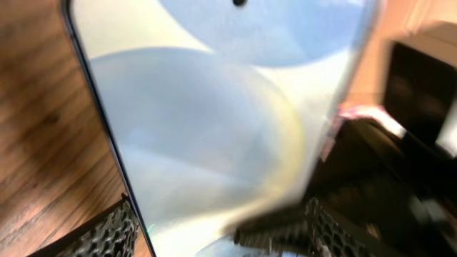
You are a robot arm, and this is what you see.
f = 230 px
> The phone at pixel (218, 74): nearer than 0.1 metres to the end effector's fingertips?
yes
